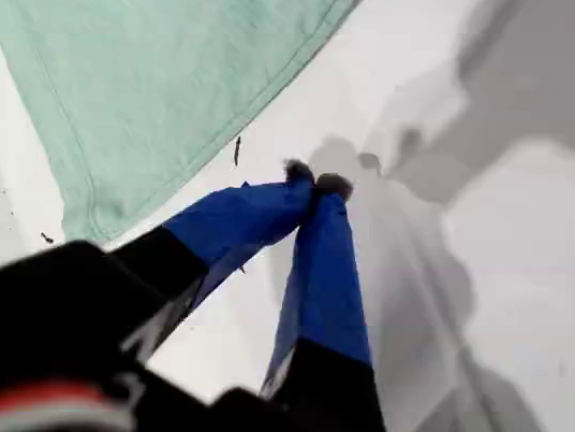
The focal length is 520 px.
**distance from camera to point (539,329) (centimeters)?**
Approximately 14.8 centimeters

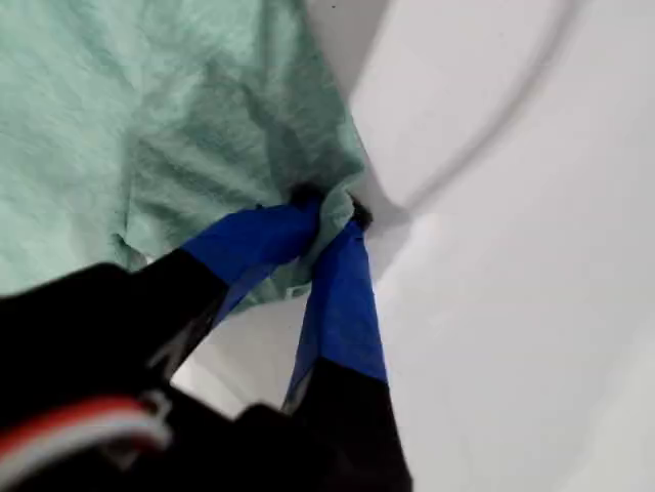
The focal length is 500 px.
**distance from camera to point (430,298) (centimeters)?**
Approximately 18.0 centimeters

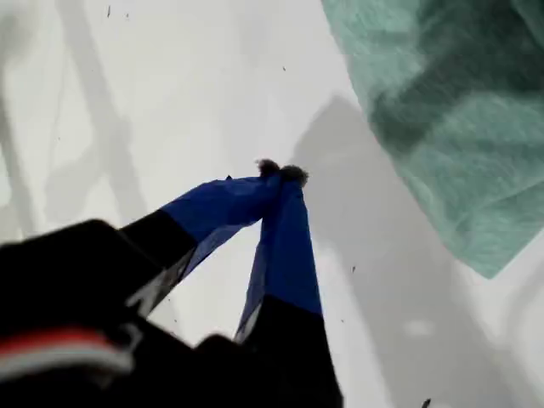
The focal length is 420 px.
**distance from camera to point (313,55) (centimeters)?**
Approximately 19.9 centimeters

